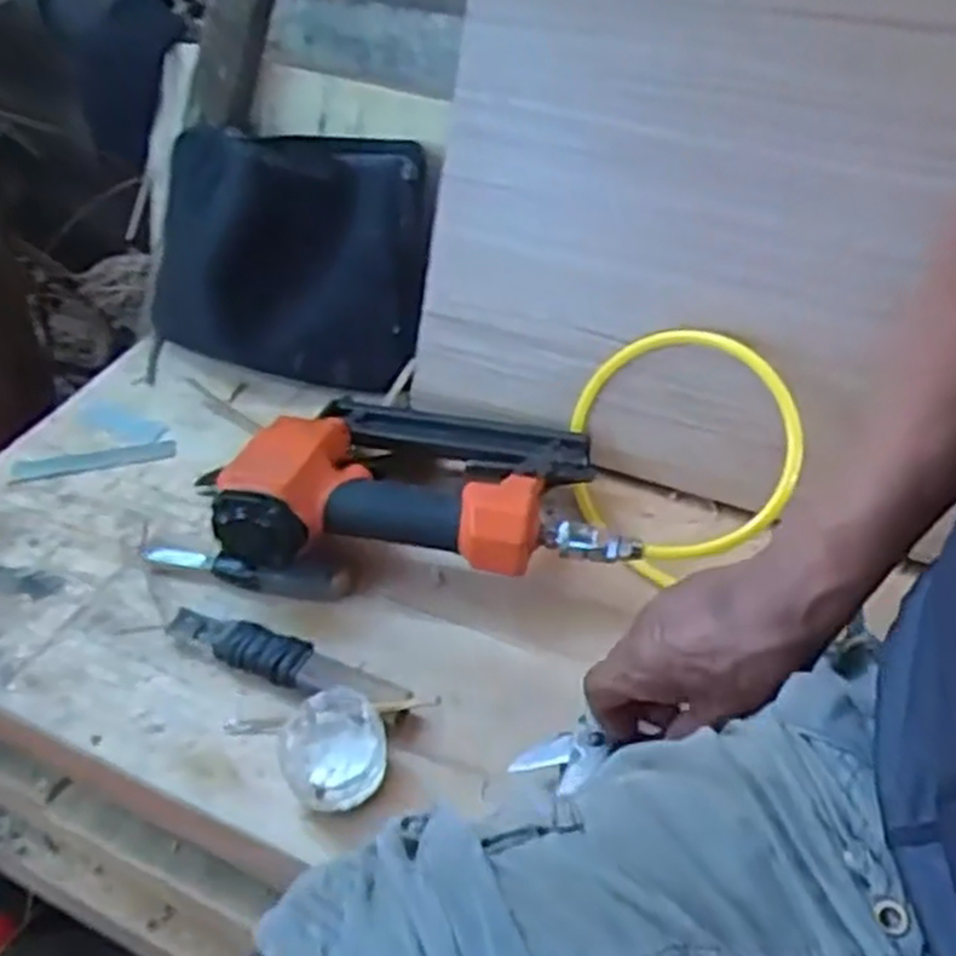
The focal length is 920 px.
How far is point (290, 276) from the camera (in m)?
0.648
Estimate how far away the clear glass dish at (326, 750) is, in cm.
48.6
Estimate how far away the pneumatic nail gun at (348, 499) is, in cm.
59.7
